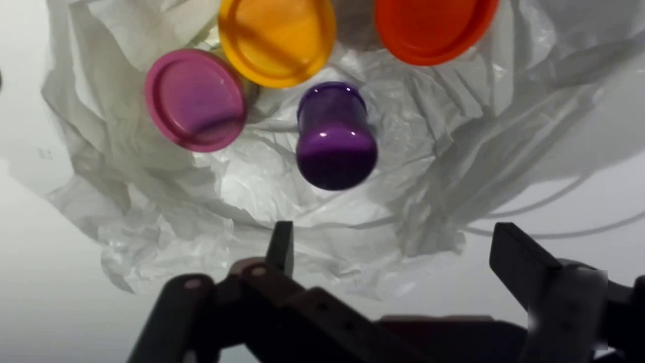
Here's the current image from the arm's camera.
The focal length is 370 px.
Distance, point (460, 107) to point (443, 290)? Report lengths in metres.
0.217 metres.

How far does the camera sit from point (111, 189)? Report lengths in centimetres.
18.7 centimetres.

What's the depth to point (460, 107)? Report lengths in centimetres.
23.2 centimetres.

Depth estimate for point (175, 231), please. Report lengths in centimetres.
24.5 centimetres.

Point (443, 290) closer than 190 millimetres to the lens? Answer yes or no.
No.

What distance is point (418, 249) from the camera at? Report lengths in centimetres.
30.5 centimetres.

